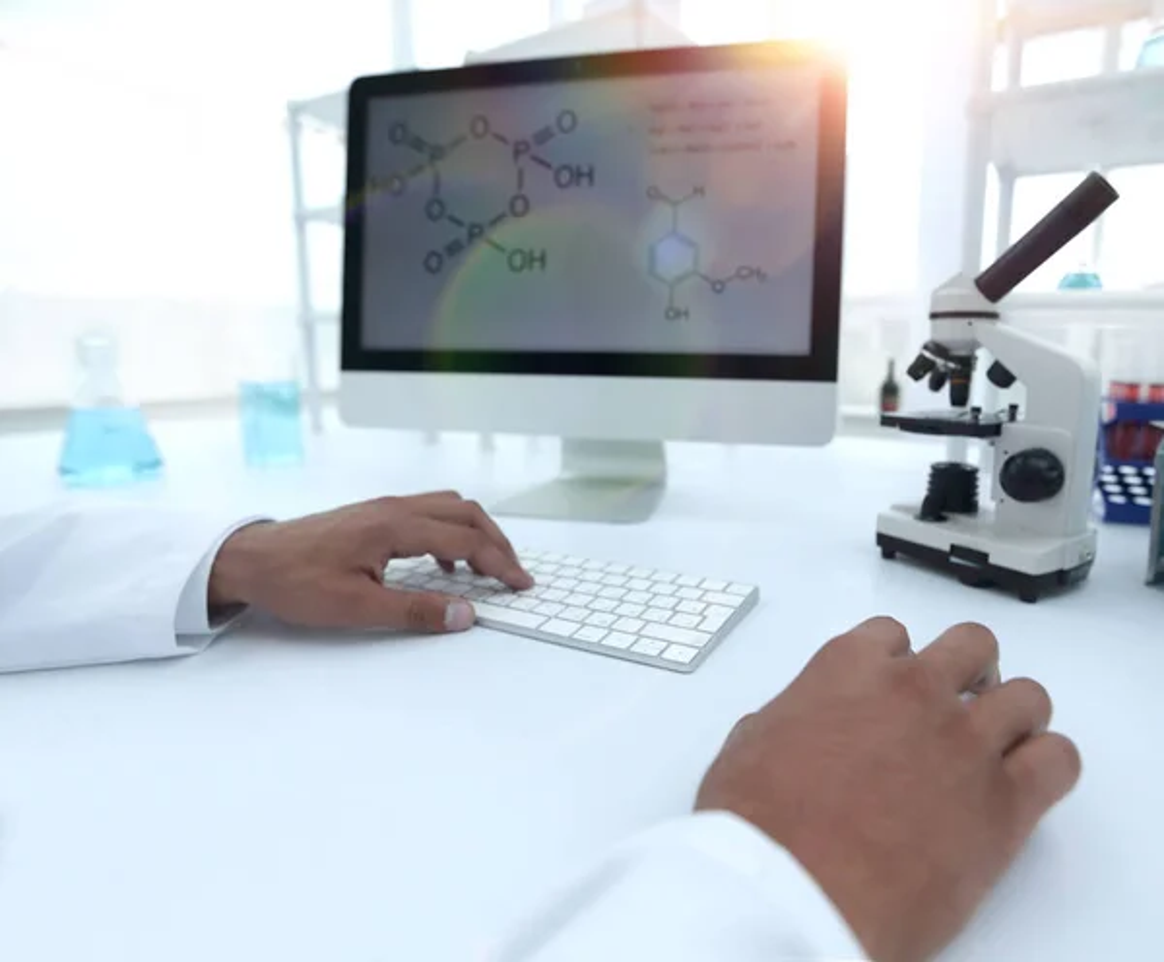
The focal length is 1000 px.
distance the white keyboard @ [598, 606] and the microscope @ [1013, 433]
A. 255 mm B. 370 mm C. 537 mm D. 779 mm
B.

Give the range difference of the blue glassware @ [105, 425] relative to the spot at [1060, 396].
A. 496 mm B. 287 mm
A.

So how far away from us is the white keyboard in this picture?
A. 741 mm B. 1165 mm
A.

